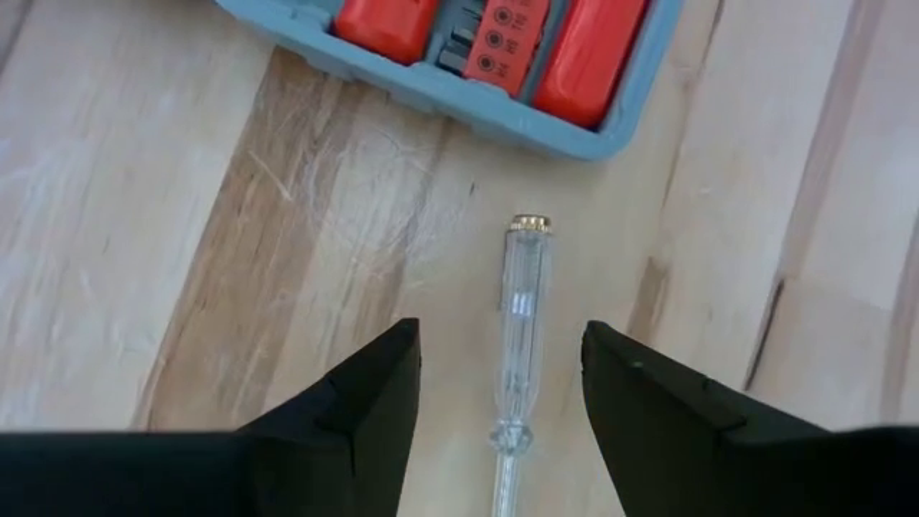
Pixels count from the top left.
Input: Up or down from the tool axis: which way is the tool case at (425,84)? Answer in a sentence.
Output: For pointing at the tool case at (425,84), the required vertical shift in the gripper's own frame is up.
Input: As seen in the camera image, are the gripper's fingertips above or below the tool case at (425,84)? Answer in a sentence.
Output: In the camera image, the gripper's fingertips are below the tool case at (425,84).
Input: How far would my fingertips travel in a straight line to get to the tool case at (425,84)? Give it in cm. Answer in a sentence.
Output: The Euclidean distance from the gripper fingertips to the tool case at (425,84) is 7.1 centimetres.
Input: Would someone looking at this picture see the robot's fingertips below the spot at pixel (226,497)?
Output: No.
